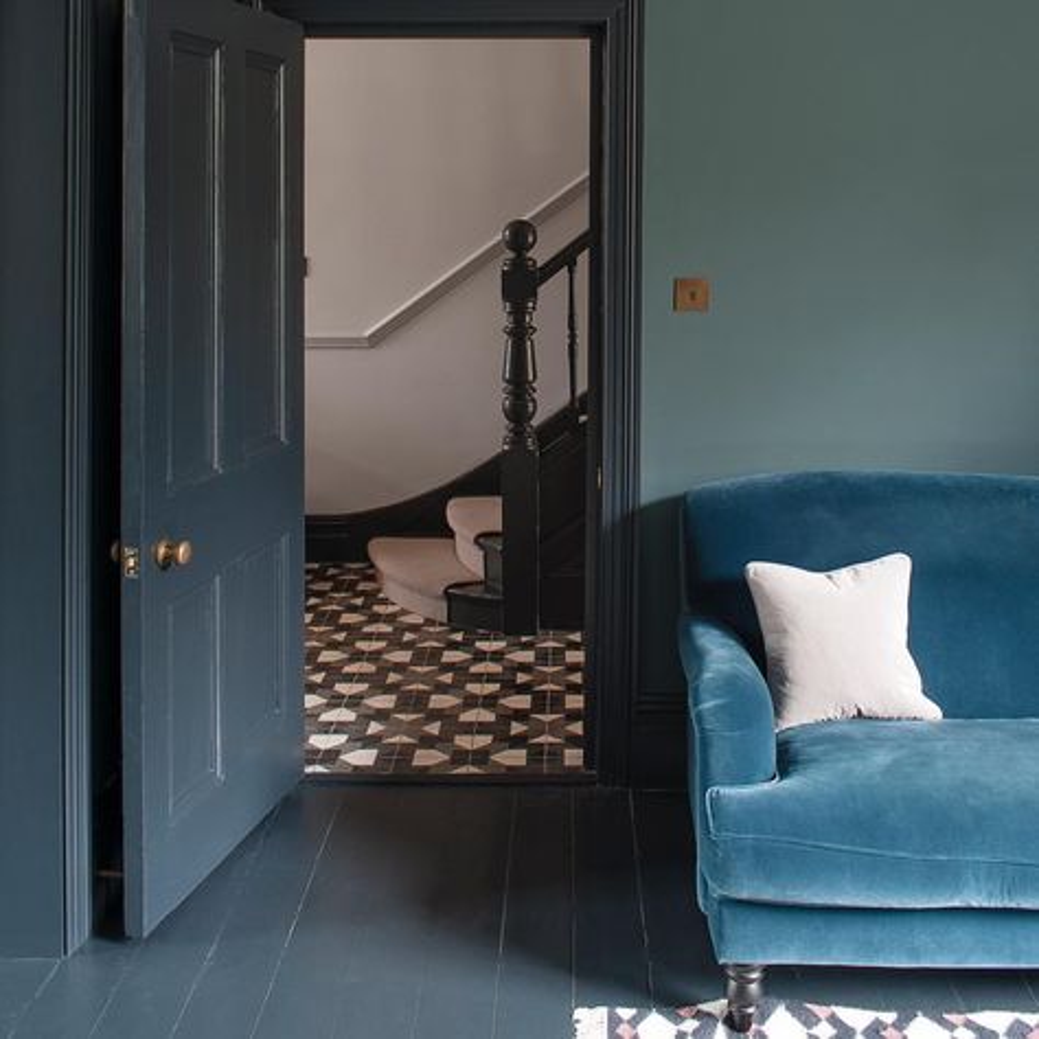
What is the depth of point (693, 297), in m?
4.48
